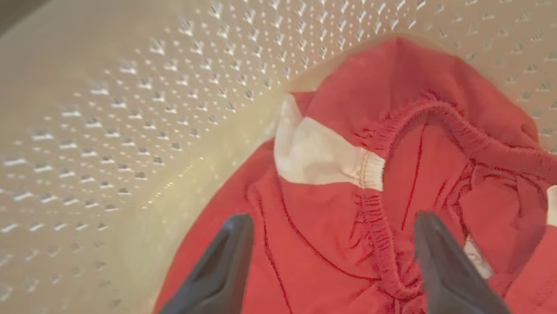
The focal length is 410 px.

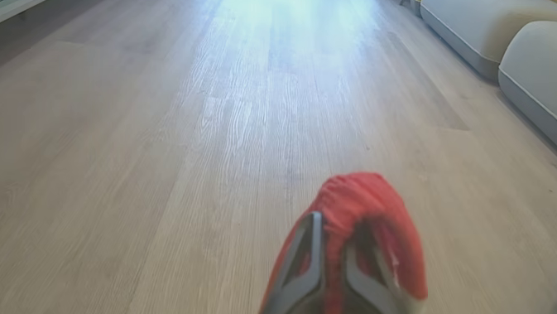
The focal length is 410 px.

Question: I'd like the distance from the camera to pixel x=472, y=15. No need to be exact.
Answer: 1961 mm

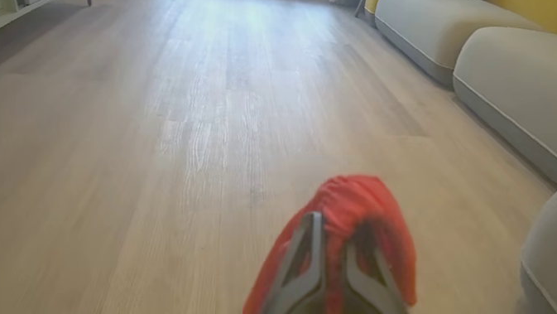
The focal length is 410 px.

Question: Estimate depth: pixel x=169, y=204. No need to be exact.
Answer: 988 mm

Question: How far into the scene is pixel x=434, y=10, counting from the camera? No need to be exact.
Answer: 2024 mm

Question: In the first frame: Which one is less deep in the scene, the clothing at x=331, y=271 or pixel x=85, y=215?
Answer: Pixel x=85, y=215

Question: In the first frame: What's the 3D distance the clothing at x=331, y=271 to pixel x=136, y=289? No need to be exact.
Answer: 108 mm

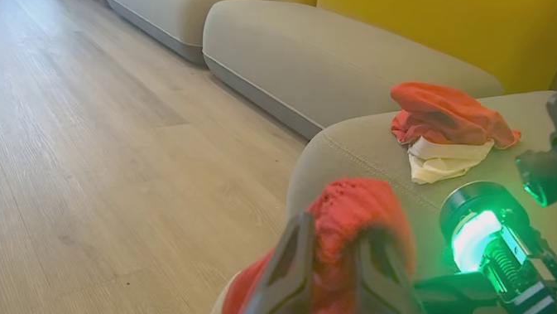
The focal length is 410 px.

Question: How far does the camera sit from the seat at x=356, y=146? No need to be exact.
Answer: 677 mm

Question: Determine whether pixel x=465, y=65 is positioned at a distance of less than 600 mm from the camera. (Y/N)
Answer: N

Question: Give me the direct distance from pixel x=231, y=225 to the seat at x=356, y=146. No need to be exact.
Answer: 454 mm

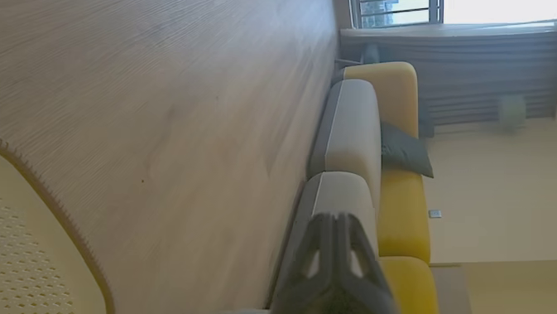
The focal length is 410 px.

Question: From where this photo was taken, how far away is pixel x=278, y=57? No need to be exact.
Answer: 1858 mm

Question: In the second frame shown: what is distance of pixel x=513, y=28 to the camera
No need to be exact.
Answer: 1695 mm

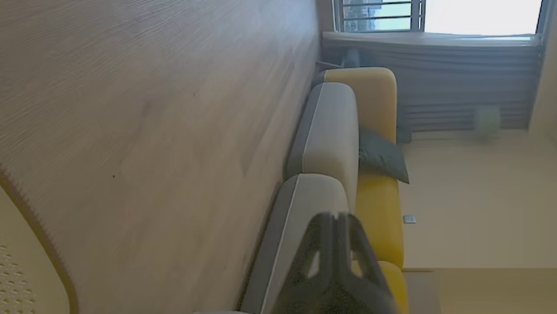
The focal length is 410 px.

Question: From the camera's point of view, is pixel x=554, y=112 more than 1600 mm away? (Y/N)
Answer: Y

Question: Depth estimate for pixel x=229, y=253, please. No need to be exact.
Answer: 1404 mm

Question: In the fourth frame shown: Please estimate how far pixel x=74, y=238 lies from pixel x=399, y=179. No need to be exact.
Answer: 710 mm

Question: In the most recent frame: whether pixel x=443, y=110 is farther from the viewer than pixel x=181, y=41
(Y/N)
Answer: Y

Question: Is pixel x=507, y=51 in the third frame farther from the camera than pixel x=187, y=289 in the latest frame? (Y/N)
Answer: Y

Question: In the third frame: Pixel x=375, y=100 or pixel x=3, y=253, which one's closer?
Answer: Pixel x=3, y=253

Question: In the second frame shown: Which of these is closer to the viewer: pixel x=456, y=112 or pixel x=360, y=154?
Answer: Pixel x=360, y=154

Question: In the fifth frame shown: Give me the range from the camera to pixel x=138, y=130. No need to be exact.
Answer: 862 mm

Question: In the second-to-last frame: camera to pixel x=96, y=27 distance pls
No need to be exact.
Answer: 770 mm

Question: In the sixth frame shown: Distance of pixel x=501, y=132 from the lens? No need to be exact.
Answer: 4019 mm

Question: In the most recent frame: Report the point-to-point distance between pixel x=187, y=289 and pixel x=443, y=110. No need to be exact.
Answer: 3589 mm

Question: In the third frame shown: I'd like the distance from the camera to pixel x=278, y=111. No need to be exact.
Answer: 1499 mm

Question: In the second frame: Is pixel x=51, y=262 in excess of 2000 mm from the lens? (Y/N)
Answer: N

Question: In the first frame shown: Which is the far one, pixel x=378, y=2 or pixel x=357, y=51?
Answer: Pixel x=357, y=51

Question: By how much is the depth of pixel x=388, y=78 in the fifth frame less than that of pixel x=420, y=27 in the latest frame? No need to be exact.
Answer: 1068 mm

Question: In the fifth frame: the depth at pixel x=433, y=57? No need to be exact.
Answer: 3794 mm

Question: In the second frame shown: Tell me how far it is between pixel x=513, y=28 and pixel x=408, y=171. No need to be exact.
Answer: 1096 mm

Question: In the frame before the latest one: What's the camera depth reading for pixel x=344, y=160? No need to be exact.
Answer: 2123 mm

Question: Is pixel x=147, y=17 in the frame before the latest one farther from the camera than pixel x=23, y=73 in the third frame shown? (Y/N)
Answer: N

